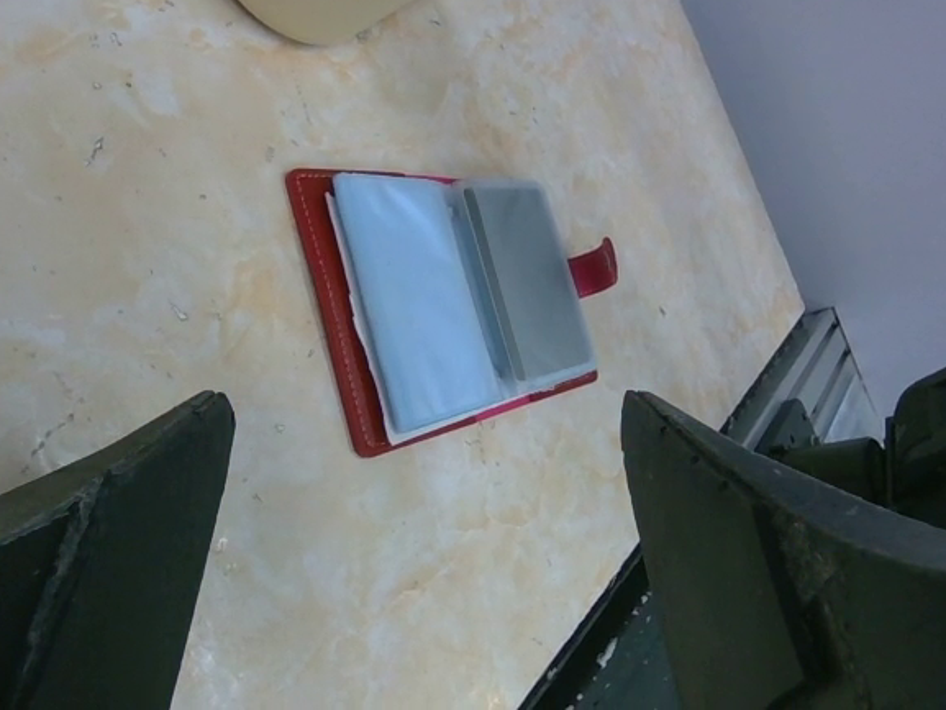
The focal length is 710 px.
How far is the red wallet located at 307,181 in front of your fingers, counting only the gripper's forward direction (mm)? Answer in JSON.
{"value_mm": 118}
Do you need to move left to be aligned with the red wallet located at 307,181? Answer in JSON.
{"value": true}
